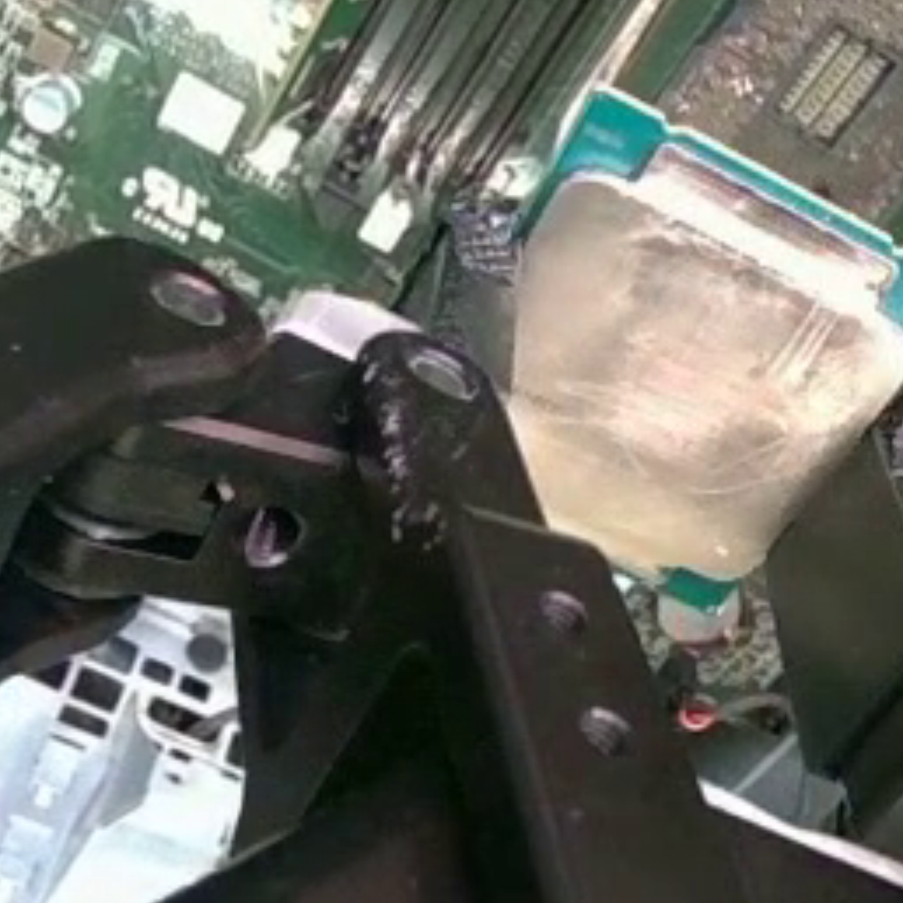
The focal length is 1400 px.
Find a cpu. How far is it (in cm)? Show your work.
Position in the image: (708, 341)
Endpoints: (515, 270), (844, 449)
Apparent span = sqrt((844 - 515)**2 + (449 - 270)**2) = 375 px
True span ~ 4.1 cm
Depth = focal length * true span / apparent span = 1400 * 4.1 / 375 = 15.3 cm
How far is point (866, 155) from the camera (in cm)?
25.7
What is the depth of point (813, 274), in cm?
13.9
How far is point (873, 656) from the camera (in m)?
0.132
